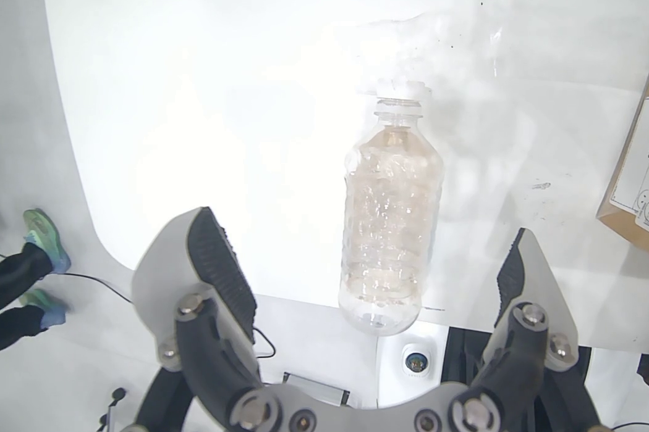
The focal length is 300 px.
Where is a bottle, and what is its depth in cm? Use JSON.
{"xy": [395, 171], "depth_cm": 18.1}
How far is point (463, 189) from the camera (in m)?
0.236
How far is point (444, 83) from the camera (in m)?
0.209
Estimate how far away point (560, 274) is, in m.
0.249
